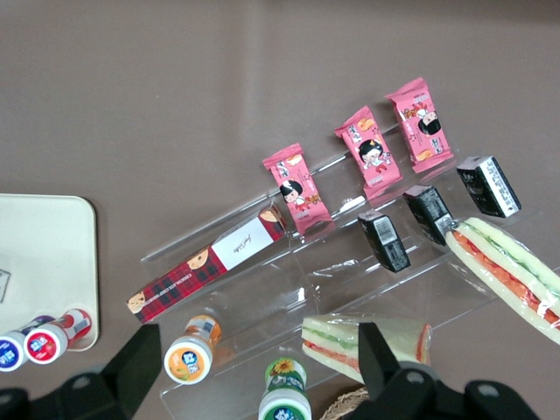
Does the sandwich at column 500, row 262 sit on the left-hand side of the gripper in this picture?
No.
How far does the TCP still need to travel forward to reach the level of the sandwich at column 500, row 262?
About 18.9 cm.
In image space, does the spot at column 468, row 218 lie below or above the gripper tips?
Above.
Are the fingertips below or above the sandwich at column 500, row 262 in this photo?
Below.
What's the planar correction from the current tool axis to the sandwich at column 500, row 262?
Right 23.2 cm; down 2.4 cm.
